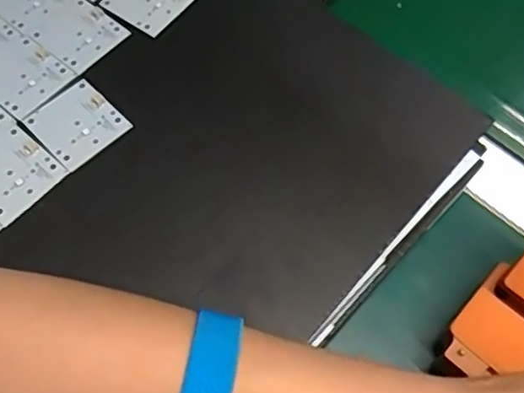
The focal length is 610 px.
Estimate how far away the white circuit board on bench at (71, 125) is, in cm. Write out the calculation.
Opposite edges: (45, 148), (108, 101)
Real span ≈ 4.4 cm
Apparent span = √((108 − 45)² + (148 − 101)²) = 79 px
Depth = focal length × real span ÷ apparent span = 610 × 4.4 ÷ 79 = 34.0 cm
